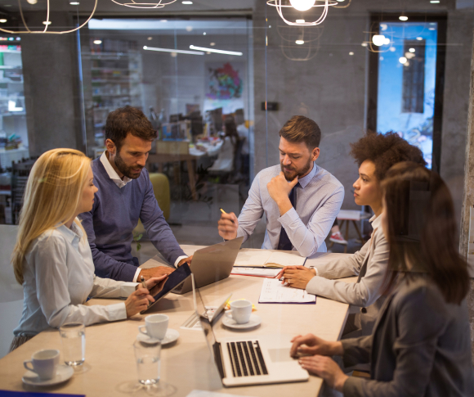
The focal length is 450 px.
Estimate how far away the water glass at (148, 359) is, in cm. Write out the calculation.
Edge pixels: (146, 342), (149, 384)
True size ~ 10.3 cm
Apparent size = sqrt((149 - 146)**2 + (384 - 342)**2) = 42 px
Depth = focal length * true size / apparent size = 450 * 10.3 / 42 = 110.4 cm
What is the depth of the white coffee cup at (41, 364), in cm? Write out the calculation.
Edge pixels: (23, 363), (58, 363)
True size ~ 8.5 cm
Apparent size = 58 - 23 = 35 px
Depth = focal length * true size / apparent size = 450 * 8.5 / 35 = 109.3 cm
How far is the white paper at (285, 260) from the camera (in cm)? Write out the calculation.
Edge pixels: (268, 258), (305, 261)
True size ~ 16.7 cm
Apparent size = sqrt((305 - 268)**2 + (261 - 258)**2) = 37 px
Depth = focal length * true size / apparent size = 450 * 16.7 / 37 = 203.1 cm
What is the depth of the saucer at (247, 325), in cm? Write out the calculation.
Edge pixels: (222, 323), (261, 321)
True size ~ 11.9 cm
Apparent size = sqrt((261 - 222)**2 + (323 - 321)**2) = 39 px
Depth = focal length * true size / apparent size = 450 * 11.9 / 39 = 137.3 cm
